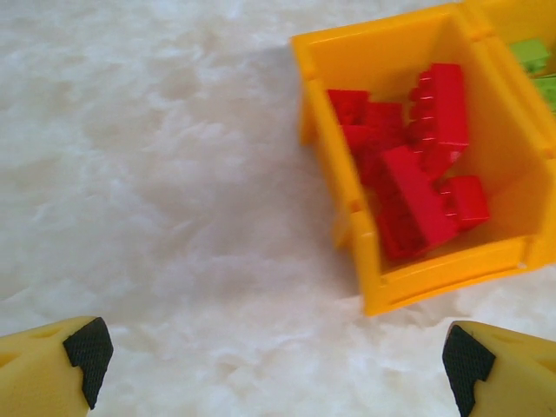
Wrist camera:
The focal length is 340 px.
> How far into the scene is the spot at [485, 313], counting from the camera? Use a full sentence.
Relative to the camera, the spot at [485, 313] sits at a depth of 23.3 cm.
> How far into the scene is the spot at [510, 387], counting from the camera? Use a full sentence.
Relative to the camera, the spot at [510, 387] sits at a depth of 6.9 cm.
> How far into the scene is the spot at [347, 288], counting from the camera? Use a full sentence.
Relative to the camera, the spot at [347, 288] sits at a depth of 24.2 cm.
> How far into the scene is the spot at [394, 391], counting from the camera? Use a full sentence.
Relative to the camera, the spot at [394, 391] sits at a depth of 21.8 cm.
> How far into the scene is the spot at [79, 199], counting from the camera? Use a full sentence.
Relative to the camera, the spot at [79, 199] sits at a depth of 27.4 cm.
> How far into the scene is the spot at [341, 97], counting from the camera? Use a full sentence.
Relative to the camera, the spot at [341, 97] sits at a depth of 24.7 cm.
